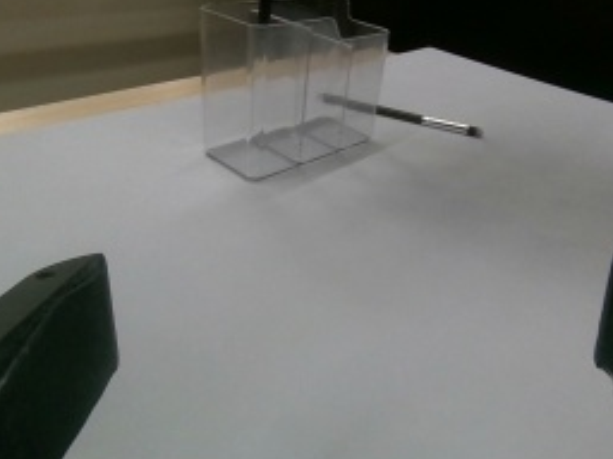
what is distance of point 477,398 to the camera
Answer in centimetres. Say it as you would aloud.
Twenty-one centimetres.
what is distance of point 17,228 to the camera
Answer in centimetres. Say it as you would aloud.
Twenty-eight centimetres.
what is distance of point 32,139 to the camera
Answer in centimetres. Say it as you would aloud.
Thirty-seven centimetres.
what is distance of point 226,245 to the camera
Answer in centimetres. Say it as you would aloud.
Twenty-eight centimetres.
